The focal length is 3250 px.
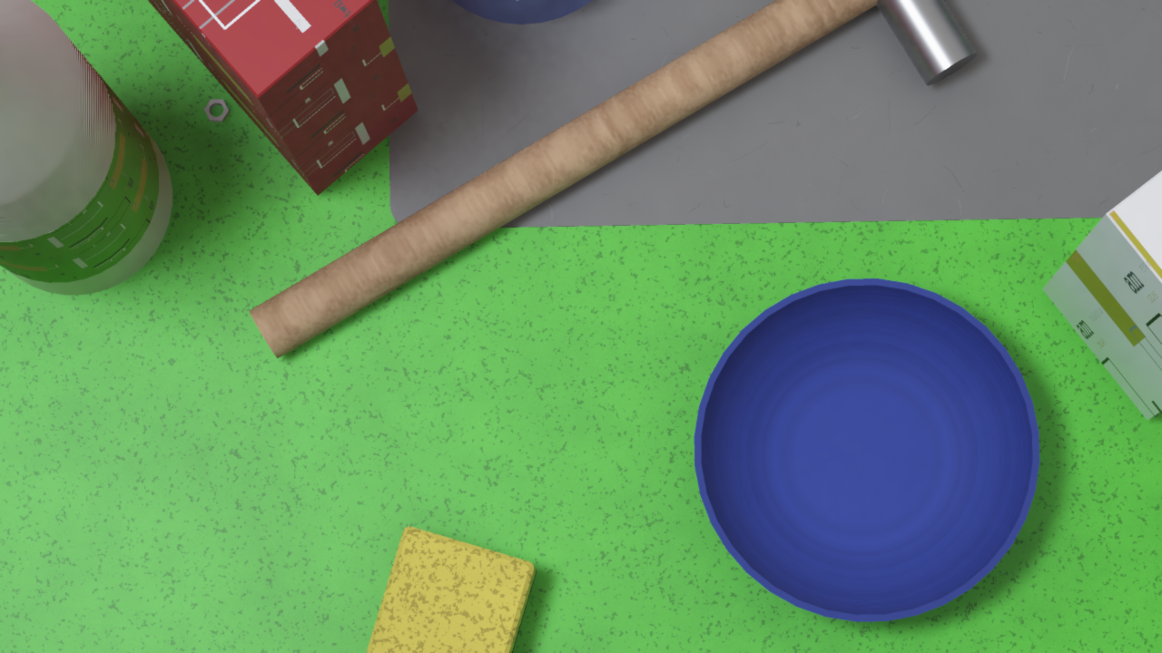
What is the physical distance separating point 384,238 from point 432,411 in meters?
0.081

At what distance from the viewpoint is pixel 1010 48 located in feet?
4.791

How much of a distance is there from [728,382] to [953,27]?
0.188m

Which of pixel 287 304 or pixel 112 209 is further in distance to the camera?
pixel 287 304

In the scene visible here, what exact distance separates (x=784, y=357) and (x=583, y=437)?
9.6 cm

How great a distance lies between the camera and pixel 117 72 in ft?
4.820

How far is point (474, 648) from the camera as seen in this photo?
1.400 meters

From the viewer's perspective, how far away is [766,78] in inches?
57.53

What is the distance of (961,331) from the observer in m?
1.415

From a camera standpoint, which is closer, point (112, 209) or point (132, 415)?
point (112, 209)

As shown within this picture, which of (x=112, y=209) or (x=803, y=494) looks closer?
(x=112, y=209)

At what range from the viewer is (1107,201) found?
1.450m

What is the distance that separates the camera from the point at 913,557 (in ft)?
4.668

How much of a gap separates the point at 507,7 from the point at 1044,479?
31.6cm

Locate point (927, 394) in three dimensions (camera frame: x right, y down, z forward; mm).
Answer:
(153, 30, 1438)

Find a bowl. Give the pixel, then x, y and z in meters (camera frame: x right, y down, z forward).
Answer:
(866, 450), at (0.126, 0.055, 1.435)

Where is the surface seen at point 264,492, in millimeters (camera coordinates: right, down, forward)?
(-141, 74, 1443)

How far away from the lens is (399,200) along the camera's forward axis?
4.783 feet
